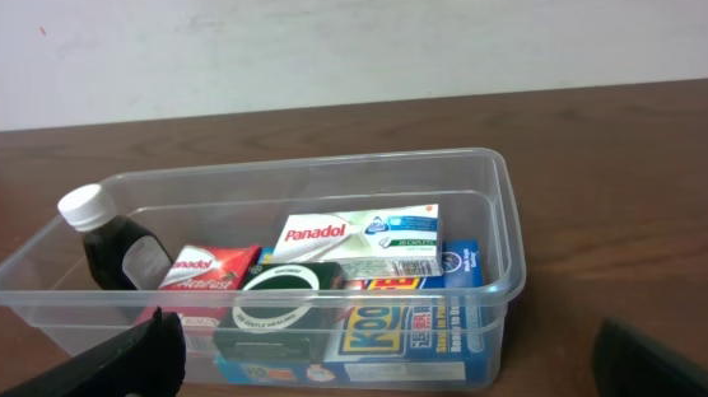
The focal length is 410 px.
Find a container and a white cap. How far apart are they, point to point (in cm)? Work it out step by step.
Container: pixel (222, 205), depth ≈ 34.4 cm
White cap: pixel (87, 206), depth ≈ 28.2 cm
Difference in the image plane ≈ 6.9 cm
Depth difference = 34.4 - 28.2 = 6.2 cm
Straight-line distance = √(difference in the image plane² + depth difference²) = √(6.9² + 6.2²) = 9.3 cm
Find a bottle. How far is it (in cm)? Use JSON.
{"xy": [129, 258], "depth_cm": 30.5}
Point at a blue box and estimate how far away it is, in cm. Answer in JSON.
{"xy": [381, 353], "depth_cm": 23.4}
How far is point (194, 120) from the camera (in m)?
0.682
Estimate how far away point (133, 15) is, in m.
0.610
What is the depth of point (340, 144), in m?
0.533
